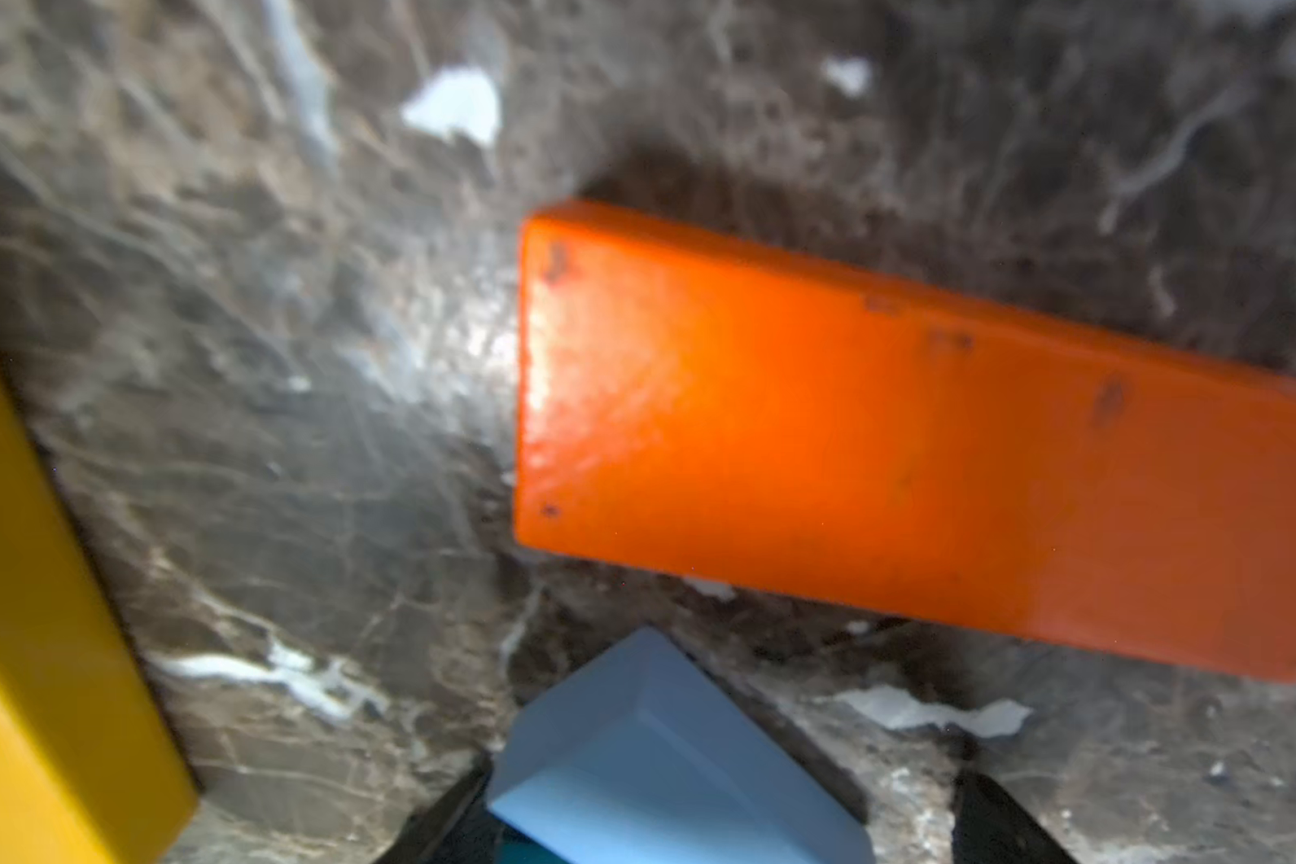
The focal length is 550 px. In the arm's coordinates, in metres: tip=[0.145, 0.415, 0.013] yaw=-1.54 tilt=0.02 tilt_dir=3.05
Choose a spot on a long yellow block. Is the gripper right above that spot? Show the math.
Long yellow block: pixel (74, 763)
Where the gripper would land: (724, 796)
Offset right in the image ≈ -0.084 m
Offset up in the image ≈ 0.027 m
Image right, in the arm's axes = (cos(yaw), sin(yaw)) = (cos(-1.54), sin(-1.54)) = (0.031, -1.000)
Image up, in the arm's axes = (-sin(yaw), cos(yaw)) = (1.000, 0.031)
Move = offset right × image right + offset up × image up = -0.084 × (0.031, -1.000) + 0.027 × (1.000, 0.031) = (0.024, 0.085) m
New position = tip + move = (0.145, 0.415) + (0.024, 0.085) = (0.169, 0.500) m
Distance to move = √(0.024² + 0.085²) = 0.088 m
Lined up (within 0.02 m)? 0.088 ≥ 0.02, so no
